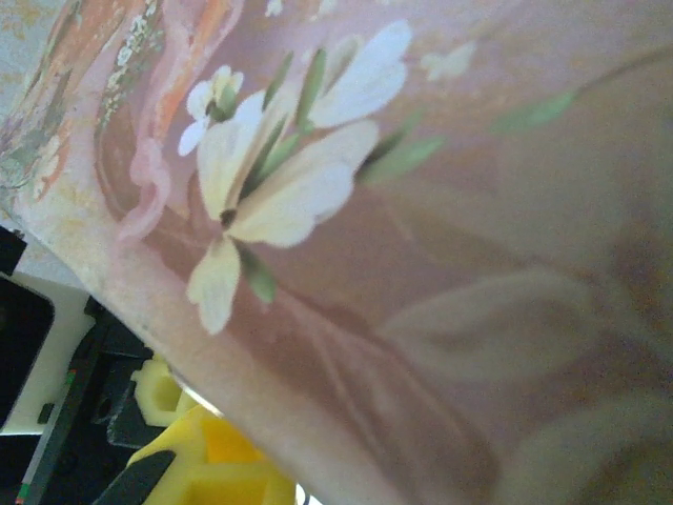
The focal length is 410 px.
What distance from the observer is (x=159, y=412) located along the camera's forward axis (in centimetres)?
12.5

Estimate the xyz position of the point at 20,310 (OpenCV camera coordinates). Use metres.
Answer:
(-0.096, 0.019, 0.123)

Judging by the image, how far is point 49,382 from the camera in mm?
138

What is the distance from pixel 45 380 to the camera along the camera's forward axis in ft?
0.449

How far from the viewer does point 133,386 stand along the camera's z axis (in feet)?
0.432

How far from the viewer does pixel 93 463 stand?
13.6 cm

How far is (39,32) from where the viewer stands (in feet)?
1.615

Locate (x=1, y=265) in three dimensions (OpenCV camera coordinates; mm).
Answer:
(-97, 5, 117)

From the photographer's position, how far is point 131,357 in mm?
139

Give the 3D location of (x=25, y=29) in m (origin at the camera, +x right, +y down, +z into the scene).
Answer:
(-0.374, -0.260, 0.485)

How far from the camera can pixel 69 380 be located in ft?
0.455

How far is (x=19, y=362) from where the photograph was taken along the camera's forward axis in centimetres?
12.2
